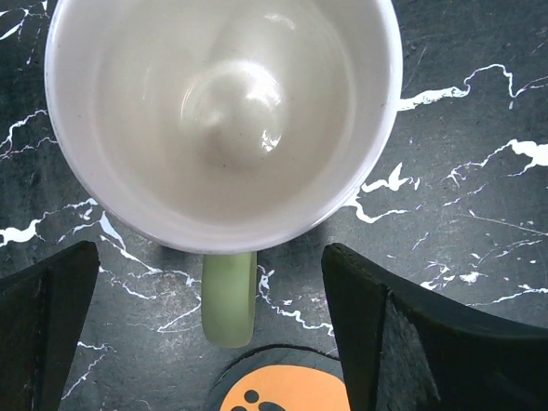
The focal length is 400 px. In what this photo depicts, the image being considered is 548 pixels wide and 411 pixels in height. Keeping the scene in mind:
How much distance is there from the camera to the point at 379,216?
0.678 feet

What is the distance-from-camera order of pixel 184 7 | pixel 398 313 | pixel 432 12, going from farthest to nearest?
pixel 432 12
pixel 184 7
pixel 398 313

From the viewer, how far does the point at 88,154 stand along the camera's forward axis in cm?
9.5

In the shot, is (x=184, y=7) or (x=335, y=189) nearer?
(x=335, y=189)

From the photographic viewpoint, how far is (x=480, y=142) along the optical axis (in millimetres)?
205

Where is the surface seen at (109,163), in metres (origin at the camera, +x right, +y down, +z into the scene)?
(-0.043, -0.011, 0.102)

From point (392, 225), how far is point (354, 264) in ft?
0.314

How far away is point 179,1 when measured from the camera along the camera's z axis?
0.114m

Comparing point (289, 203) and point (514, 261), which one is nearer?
point (289, 203)

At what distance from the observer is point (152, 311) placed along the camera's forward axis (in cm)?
20.7

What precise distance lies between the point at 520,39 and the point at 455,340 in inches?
7.34

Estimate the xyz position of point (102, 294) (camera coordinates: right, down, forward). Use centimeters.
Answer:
(-9.1, 4.7, 20.5)

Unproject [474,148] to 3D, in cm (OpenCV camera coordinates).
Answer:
(9.6, -2.8, 20.5)

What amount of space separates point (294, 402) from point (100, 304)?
11.4cm

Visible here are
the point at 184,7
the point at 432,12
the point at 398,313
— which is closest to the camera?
the point at 398,313

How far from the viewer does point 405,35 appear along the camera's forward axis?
198mm

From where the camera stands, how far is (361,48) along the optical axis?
0.100 meters

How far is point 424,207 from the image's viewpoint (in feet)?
0.680

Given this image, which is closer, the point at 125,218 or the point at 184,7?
the point at 125,218

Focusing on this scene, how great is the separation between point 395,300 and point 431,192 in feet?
0.418

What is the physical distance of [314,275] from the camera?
209 millimetres

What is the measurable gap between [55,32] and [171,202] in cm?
5.0

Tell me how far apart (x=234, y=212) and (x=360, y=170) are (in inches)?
1.40
